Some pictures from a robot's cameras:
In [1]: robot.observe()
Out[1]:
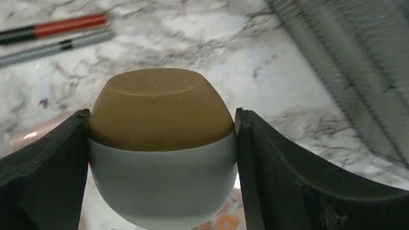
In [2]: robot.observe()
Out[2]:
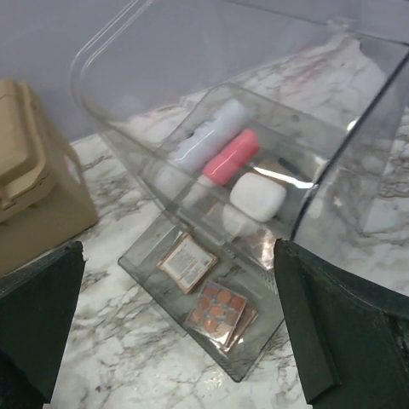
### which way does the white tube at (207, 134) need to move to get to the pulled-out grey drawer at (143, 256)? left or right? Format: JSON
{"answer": "left"}

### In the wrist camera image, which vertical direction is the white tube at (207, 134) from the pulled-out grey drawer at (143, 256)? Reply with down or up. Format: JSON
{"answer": "up"}

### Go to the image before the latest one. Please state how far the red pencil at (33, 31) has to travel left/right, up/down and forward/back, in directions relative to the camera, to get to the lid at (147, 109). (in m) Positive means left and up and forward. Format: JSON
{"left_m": -0.119, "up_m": -0.050, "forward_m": -0.184}

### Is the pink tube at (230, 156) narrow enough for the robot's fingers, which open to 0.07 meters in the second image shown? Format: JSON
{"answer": true}

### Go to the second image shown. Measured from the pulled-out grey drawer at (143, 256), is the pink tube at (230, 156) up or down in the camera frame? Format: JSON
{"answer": "up"}

